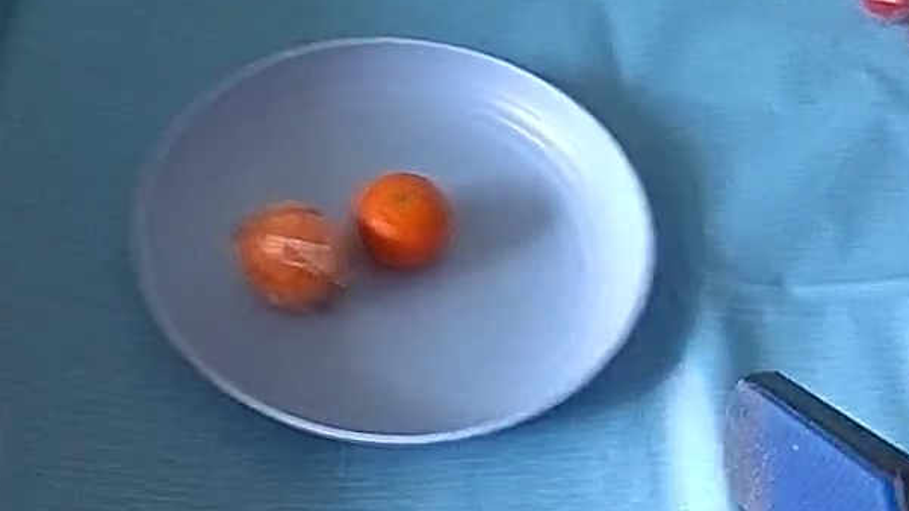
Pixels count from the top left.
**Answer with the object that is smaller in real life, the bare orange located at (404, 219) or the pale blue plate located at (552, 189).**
The bare orange.

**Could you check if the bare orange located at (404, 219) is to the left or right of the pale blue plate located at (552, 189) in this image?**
Left.

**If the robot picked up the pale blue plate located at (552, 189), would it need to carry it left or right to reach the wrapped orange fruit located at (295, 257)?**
Left.

